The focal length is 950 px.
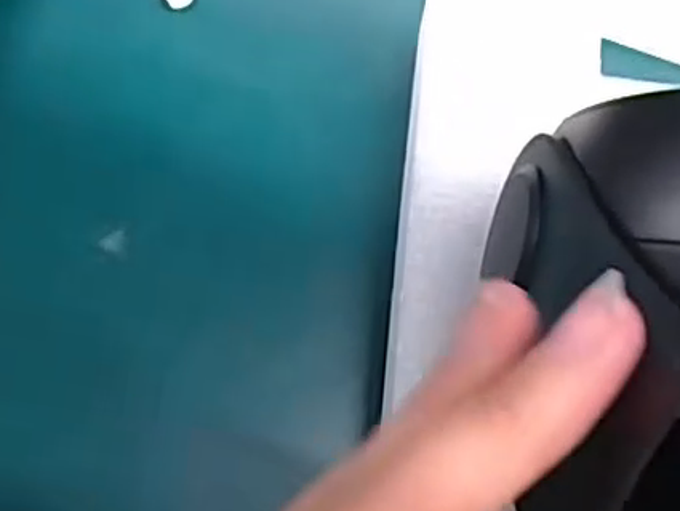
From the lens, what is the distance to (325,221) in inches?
10.37

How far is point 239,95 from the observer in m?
0.279

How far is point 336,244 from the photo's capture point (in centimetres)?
26.1

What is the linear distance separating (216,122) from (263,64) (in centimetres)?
2.3

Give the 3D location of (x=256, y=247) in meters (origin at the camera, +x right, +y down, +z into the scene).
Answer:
(-0.023, -0.002, 0.261)

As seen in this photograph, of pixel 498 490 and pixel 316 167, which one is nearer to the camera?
pixel 498 490

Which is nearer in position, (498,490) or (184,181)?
(498,490)

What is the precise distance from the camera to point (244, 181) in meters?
0.268

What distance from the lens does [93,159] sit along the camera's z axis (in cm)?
26.9

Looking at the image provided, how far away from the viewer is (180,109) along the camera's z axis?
276mm

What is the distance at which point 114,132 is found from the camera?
0.272m

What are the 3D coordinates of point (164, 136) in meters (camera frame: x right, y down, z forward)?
(-0.051, -0.034, 0.273)

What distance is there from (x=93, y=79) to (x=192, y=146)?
3.6 centimetres

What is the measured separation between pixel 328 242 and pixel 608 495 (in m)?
0.137

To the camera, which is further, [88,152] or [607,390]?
[88,152]

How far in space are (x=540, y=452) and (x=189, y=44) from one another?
0.202 meters

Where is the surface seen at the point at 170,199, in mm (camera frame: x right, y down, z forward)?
(-48, -16, 266)

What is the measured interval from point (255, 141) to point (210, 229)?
0.030 meters

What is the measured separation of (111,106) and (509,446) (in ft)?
0.639

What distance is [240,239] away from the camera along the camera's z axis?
10.32 inches

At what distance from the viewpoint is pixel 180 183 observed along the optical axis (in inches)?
10.55
